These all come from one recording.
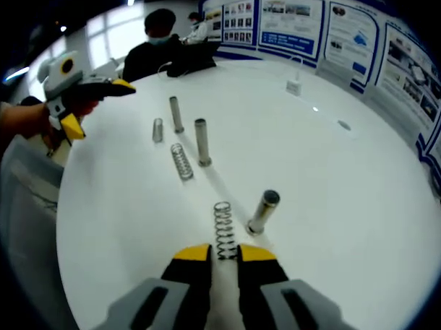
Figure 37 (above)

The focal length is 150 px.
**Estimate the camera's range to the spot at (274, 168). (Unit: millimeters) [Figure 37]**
177 mm.

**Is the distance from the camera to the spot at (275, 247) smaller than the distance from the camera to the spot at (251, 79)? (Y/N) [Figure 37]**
Y.

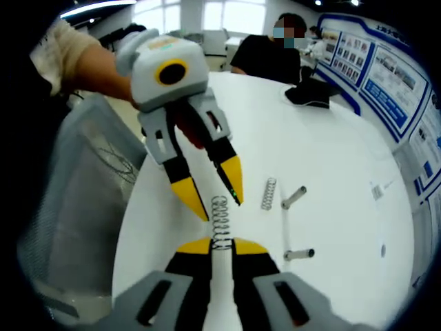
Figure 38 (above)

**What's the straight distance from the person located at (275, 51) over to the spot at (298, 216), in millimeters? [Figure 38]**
1003 mm.

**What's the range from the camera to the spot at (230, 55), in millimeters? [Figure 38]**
1853 mm.

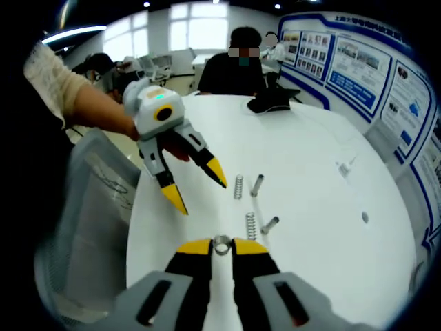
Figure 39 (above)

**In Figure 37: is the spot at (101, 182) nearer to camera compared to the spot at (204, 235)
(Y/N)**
N.

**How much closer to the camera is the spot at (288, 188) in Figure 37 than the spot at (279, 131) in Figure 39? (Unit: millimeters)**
307 mm.

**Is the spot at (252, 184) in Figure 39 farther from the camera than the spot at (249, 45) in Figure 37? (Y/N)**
N.

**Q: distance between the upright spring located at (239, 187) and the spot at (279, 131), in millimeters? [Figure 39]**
289 mm.

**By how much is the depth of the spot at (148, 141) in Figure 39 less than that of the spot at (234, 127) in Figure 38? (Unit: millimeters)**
118 mm.

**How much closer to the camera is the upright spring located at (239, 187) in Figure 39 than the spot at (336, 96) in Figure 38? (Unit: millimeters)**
1761 mm.

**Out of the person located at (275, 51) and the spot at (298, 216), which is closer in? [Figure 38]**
The spot at (298, 216).

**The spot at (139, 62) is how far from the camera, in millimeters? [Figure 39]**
1921 mm.

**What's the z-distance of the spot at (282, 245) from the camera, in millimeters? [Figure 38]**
181 mm.

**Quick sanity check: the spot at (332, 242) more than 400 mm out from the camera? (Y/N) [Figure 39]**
N.

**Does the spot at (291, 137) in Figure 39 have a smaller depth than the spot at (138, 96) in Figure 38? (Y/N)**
N.

